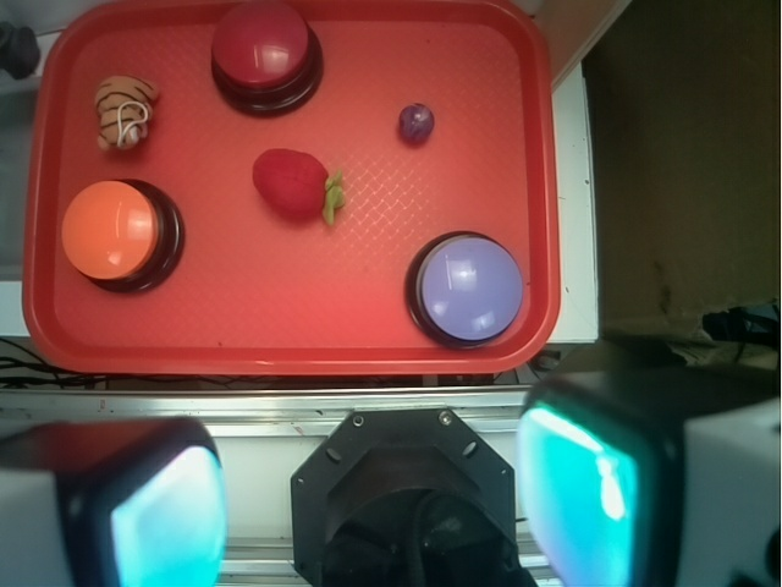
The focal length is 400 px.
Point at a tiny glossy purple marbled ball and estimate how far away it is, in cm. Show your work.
Location: (417, 121)
Opposite edges: (416, 104), (416, 146)
Size in the image = 146 - 104 = 42 px
Real size ≈ 2.8 cm
Distance from the camera = focal length × real size / size in the image = 400 × 2.8 / 42 = 26.7 cm
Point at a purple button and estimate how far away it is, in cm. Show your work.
Location: (468, 289)
Opposite edges: (412, 290), (523, 290)
Size in the image = 523 - 412 = 111 px
Real size ≈ 7.2 cm
Distance from the camera = focal length × real size / size in the image = 400 × 7.2 / 111 = 25.9 cm
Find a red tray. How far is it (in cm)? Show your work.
Location: (293, 336)
Opposite edges: (29, 187), (556, 187)
Size in the image = 556 - 29 = 527 px
Real size ≈ 37.8 cm
Distance from the camera = focal length × real size / size in the image = 400 × 37.8 / 527 = 28.7 cm
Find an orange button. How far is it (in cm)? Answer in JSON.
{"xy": [116, 232], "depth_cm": 24.6}
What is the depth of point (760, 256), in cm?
20.0
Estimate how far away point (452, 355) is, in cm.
27.8
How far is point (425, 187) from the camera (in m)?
0.288
